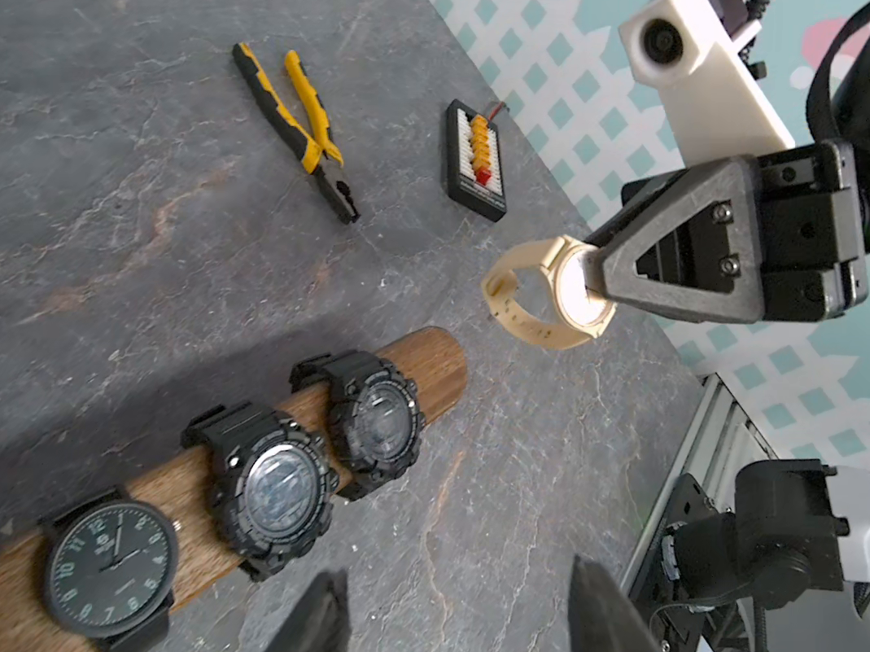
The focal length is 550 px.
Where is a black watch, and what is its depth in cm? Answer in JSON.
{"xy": [377, 422], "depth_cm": 27.1}
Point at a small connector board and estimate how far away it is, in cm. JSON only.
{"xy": [474, 168], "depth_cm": 59.8}
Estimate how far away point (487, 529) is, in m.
0.398
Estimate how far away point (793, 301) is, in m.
0.231
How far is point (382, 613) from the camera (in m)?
0.323
